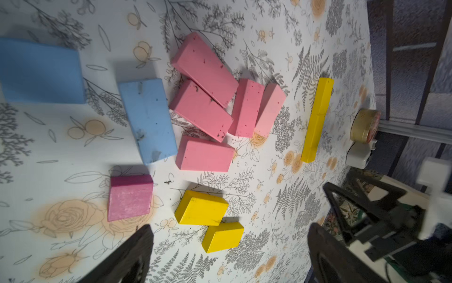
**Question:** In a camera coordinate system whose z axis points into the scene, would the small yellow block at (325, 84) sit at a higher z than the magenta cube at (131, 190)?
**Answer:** yes

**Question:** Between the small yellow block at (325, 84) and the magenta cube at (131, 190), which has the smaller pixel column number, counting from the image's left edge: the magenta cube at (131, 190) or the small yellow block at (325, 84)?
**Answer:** the magenta cube

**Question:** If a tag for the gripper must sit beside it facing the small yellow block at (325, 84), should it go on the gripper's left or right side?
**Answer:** right

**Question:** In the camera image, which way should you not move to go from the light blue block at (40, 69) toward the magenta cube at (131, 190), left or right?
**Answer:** left

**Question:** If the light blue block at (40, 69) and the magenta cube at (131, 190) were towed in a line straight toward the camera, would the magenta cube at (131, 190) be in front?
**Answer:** no

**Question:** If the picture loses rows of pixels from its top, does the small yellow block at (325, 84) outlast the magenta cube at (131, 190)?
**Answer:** no

